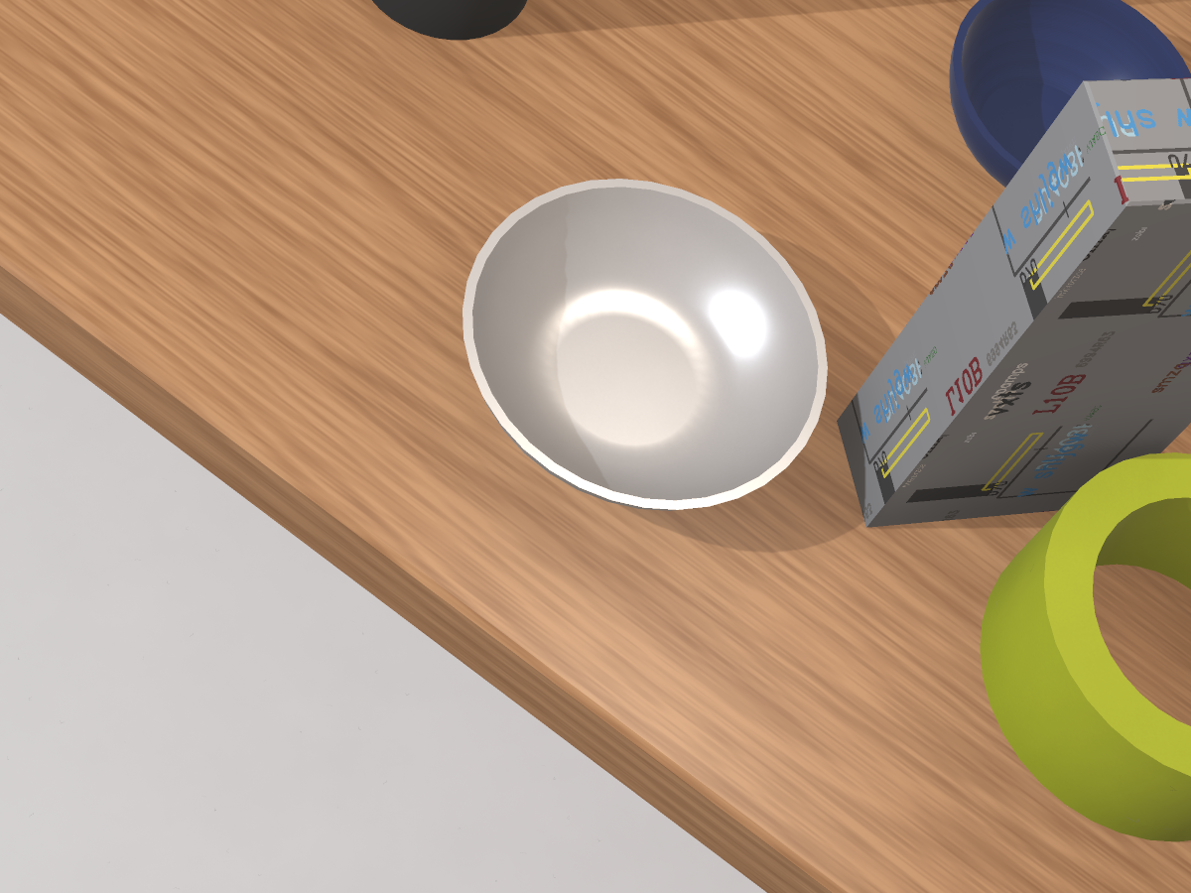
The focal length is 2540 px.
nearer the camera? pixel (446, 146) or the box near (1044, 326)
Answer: the box near (1044, 326)
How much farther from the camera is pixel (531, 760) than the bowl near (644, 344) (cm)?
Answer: 86.0cm
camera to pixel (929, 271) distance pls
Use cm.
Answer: 83.3cm
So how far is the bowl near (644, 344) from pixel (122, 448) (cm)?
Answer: 94.6cm
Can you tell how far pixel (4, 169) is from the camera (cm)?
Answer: 76.2cm
